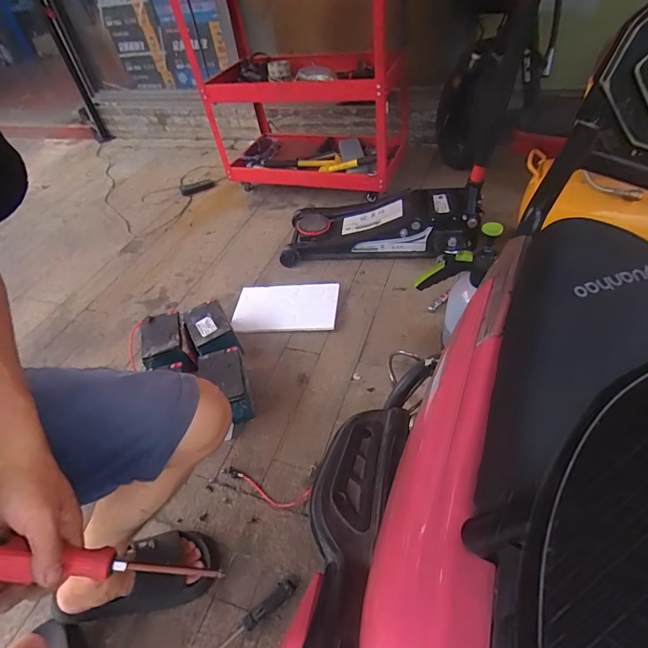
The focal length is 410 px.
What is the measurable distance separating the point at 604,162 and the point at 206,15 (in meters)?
1.83

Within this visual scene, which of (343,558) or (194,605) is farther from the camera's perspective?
(194,605)

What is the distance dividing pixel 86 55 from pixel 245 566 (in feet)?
7.61

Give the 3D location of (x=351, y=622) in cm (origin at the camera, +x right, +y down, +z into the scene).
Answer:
(2.4, 26.7, 36.9)

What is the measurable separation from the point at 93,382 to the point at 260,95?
1.16 metres

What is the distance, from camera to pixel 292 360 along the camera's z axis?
1038mm

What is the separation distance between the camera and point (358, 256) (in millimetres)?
1282

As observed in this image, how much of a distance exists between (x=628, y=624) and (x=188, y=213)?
160.8 cm

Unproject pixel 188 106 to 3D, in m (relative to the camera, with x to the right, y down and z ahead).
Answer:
(-0.632, -1.011, 1.915)

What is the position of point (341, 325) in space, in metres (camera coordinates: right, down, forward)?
(0.046, 0.004, 1.109)

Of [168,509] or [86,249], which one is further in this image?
[86,249]

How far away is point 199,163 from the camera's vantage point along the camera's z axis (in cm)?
193.9

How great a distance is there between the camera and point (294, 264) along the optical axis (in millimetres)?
1299

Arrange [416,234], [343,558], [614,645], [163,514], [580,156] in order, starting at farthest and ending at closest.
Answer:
[416,234] → [163,514] → [343,558] → [580,156] → [614,645]

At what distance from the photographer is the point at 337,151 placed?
159.5cm

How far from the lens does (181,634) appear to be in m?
0.66

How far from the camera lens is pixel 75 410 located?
0.46 metres

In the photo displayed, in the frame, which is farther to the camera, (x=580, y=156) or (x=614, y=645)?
(x=580, y=156)

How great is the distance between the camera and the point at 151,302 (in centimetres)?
124.7

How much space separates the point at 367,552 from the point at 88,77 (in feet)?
7.95

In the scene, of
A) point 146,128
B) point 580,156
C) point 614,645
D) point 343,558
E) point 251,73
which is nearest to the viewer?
point 614,645

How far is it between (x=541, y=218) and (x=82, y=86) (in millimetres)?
2275

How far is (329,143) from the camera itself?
1590mm
